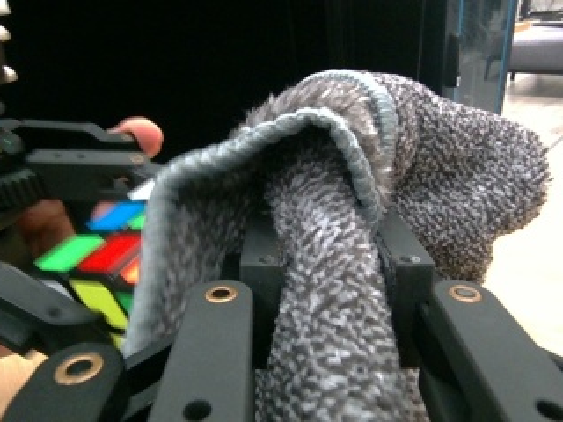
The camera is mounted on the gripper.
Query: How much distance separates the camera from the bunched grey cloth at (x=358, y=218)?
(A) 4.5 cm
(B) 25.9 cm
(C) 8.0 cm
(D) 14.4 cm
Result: (C)
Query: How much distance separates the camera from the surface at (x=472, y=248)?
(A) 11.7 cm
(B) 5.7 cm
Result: (A)
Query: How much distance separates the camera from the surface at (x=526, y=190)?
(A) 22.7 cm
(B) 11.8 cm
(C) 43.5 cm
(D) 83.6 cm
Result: (B)
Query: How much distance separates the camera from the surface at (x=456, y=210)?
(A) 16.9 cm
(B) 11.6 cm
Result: (B)
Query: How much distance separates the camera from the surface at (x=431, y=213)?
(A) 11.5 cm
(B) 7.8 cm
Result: (A)
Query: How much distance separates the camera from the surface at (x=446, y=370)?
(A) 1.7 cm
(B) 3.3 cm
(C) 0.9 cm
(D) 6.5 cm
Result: (D)
